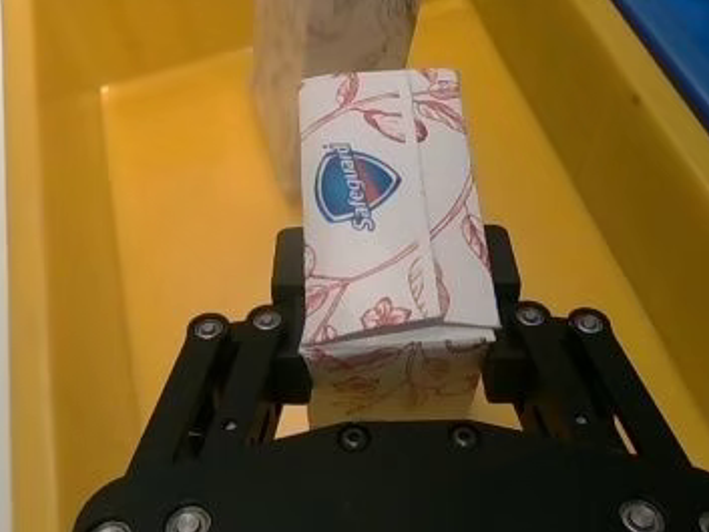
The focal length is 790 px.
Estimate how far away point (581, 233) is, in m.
0.26
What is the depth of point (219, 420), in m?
0.13
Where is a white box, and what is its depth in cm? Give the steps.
Position in the image: (402, 318)
Edge pixels: (305, 249), (484, 241)
Apparent span = √((484 - 305)² + (249 - 241)²) = 179 px
Physical span ≈ 3.4 cm
Depth = focal length · physical span / apparent span = 790 · 3.4 / 179 = 15.0 cm
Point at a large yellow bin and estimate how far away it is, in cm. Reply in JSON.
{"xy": [149, 209], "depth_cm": 27.8}
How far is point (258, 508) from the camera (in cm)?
10.7
